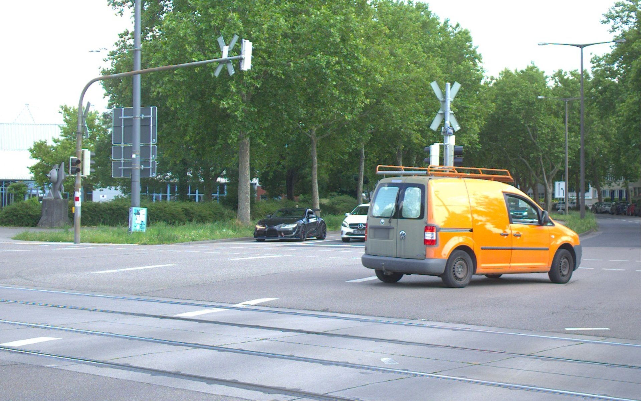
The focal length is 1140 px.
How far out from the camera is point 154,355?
1080cm

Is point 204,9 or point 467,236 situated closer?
point 467,236

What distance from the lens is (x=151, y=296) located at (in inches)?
670

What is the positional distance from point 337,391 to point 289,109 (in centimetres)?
4351

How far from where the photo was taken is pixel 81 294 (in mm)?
17322

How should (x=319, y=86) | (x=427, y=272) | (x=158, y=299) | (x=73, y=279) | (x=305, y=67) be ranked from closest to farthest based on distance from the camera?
(x=158, y=299) → (x=427, y=272) → (x=73, y=279) → (x=305, y=67) → (x=319, y=86)

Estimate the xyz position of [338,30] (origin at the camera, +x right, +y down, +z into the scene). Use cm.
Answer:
(80, -664, 4604)

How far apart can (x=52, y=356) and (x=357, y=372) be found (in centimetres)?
298

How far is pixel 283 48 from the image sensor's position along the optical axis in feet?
152

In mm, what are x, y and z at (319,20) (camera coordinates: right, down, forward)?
(56, -7052, 46140)

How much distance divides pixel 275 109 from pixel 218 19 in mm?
7855

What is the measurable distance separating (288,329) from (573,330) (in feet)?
10.7

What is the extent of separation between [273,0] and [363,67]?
542 cm

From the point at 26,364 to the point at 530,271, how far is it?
1097 centimetres

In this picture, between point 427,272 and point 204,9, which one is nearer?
point 427,272

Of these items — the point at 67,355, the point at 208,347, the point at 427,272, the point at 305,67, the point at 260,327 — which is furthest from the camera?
the point at 305,67

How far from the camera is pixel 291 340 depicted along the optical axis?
12.1 metres

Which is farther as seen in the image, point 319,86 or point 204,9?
point 319,86

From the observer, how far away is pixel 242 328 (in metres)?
13.1

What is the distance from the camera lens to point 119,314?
14.6 m

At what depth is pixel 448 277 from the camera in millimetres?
17984

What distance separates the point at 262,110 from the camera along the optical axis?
5067 cm

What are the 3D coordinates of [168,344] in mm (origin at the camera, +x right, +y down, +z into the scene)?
(-1550, 1507, 11784)
